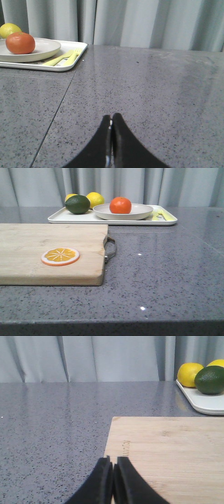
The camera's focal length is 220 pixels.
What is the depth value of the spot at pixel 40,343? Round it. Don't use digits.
Sixty-five centimetres.
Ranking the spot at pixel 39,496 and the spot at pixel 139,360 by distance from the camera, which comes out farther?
The spot at pixel 139,360.
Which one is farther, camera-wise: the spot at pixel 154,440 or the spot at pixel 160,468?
The spot at pixel 154,440.
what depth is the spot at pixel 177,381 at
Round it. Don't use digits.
Sixty-one centimetres.
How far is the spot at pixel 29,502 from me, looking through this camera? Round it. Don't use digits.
Twenty-two centimetres.
